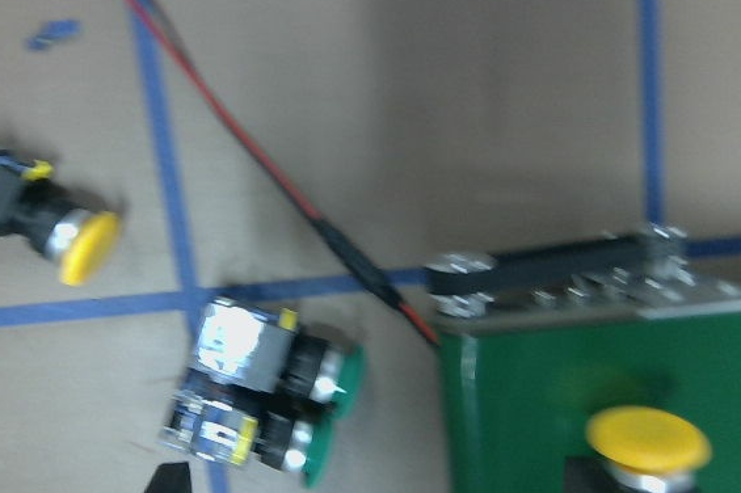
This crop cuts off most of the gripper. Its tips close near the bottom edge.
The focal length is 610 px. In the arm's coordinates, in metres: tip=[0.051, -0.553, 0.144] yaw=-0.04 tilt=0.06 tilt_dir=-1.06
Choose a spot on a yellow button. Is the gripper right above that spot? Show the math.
Yellow button: pixel (645, 439)
Going straight down, the gripper lands at: (339, 321)
Offset right in the image ≈ 0.112 m
Offset up in the image ≈ -0.026 m
Image right, in the arm's axes = (cos(yaw), sin(yaw)) = (cos(-0.04), sin(-0.04)) = (0.999, -0.040)
Image up, in the arm's axes = (-sin(yaw), cos(yaw)) = (0.040, 0.999)
Move = offset right × image right + offset up × image up = 0.112 × (0.999, -0.040) + (-0.026) × (0.040, 0.999) = (0.111, -0.030) m
Goal = tip + move = (0.051, -0.553) + (0.111, -0.030) = (0.162, -0.583) m
Length of the move = √(0.111² + (-0.030)²) = 0.115 m
Lined up (within 0.02 m)? 0.115 ≥ 0.02, so no
